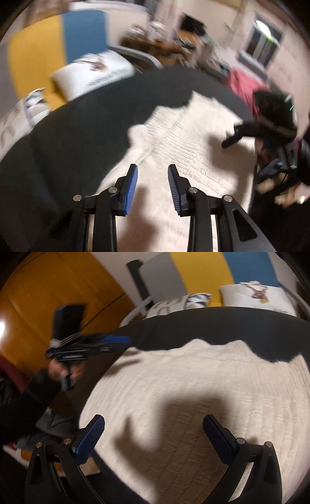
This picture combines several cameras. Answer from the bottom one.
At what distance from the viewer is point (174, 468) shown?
96mm

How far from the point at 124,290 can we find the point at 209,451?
1.805 m

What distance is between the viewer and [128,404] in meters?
0.181

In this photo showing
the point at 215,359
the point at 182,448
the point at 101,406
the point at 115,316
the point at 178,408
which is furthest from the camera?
the point at 115,316

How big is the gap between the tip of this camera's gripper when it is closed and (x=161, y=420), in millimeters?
18

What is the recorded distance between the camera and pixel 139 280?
0.865m

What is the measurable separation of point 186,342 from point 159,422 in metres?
0.208

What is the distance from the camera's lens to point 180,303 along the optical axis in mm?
628

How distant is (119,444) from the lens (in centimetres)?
14.9

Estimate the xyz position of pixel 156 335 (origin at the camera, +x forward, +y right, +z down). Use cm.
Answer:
(37.1, 1.1, -15.1)

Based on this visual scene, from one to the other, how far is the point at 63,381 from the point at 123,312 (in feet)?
4.830

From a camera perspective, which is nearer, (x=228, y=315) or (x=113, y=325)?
(x=228, y=315)

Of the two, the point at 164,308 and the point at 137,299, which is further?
the point at 137,299

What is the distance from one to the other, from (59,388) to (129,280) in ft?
5.037

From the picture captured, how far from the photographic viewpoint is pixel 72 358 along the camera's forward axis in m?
0.152

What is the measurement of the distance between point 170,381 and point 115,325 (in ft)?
4.659

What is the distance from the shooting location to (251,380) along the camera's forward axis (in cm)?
11.5

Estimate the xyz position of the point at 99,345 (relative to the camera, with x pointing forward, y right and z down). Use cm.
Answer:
(15.1, -7.5, -5.1)

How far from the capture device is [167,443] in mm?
119

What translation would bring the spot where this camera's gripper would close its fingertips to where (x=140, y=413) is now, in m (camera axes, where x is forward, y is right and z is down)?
(0.032, -0.018, 0.008)

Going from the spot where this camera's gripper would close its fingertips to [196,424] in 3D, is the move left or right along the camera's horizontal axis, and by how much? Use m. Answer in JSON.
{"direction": "right", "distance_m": 0.046}

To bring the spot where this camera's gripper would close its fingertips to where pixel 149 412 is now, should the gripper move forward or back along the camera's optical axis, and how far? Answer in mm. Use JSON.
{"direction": "forward", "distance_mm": 26}

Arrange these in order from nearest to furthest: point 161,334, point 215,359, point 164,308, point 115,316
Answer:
point 215,359
point 161,334
point 164,308
point 115,316

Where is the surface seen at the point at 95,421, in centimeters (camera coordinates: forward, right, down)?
(9.3, -5.1, 3.6)

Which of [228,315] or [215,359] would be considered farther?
[228,315]

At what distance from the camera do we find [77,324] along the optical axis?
167 mm

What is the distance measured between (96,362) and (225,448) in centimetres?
60.1
